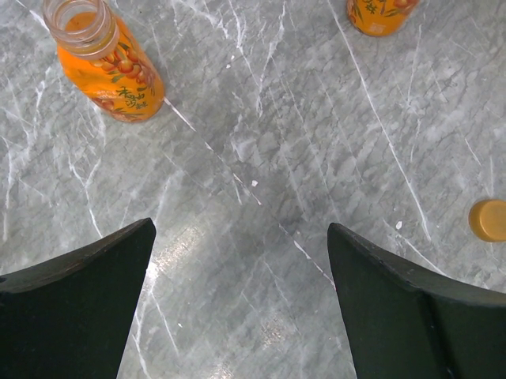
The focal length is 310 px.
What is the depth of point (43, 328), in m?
0.072
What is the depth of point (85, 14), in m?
0.196
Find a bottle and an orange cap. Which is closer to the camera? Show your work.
Bottle: at (103, 59), depth ≈ 20.9 cm
Orange cap: at (487, 215), depth ≈ 28.6 cm
Compare the depths: 20.9 < 28.6
Closer to the camera: bottle
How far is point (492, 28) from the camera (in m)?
0.328
